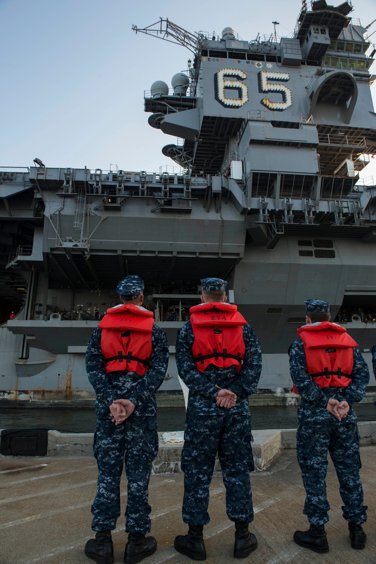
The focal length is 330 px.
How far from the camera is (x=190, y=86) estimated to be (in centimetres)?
2264

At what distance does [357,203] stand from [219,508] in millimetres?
15219

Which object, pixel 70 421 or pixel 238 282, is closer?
pixel 70 421

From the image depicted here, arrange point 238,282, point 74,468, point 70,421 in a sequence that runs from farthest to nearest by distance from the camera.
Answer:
point 238,282, point 70,421, point 74,468

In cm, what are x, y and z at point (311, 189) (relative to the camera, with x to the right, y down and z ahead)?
(581, -436, 1541)

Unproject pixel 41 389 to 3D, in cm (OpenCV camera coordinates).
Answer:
(-746, 549, 1662)

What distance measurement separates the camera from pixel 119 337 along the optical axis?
8.68 ft

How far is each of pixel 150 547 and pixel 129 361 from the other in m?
1.23

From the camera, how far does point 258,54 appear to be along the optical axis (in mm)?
19281

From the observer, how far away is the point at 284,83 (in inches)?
725

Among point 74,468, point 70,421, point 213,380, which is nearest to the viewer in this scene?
point 213,380

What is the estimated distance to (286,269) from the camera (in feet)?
51.9

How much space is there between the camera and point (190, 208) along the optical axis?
582 inches

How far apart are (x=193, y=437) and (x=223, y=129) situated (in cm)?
1875

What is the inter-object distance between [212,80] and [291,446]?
729 inches

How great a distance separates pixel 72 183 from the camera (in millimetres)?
14648

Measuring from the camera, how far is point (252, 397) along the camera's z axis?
56.2 ft

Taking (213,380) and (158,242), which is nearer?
(213,380)

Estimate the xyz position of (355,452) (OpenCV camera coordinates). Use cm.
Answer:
(133, 135, 259)

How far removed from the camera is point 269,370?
1733cm

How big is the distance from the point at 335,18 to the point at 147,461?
25189 mm

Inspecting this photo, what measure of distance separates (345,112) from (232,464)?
21223mm

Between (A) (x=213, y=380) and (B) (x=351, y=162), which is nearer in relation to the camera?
(A) (x=213, y=380)
